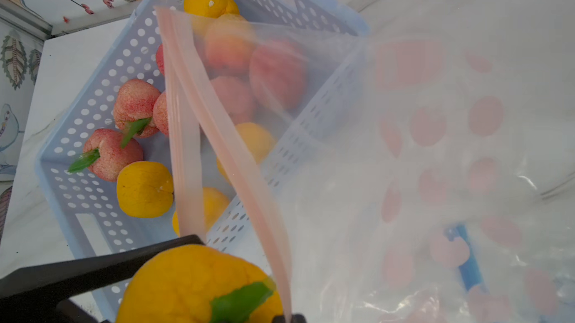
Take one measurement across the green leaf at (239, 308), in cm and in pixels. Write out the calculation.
Physical size ≈ 2.0 cm
Edge pixels: (210, 321), (269, 296)
Apparent size = √((269 - 210)² + (321 - 296)²) = 64 px
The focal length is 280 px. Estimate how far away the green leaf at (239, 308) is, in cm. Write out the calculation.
Depth = focal length · physical size / apparent size = 280 · 2.0 / 64 = 8.8 cm
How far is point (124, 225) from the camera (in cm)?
35.5
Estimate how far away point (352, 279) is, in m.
0.263
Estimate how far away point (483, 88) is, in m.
0.255
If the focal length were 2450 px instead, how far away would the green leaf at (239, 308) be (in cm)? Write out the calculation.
Depth = focal length · physical size / apparent size = 2450 · 2.0 / 64 = 76.6 cm
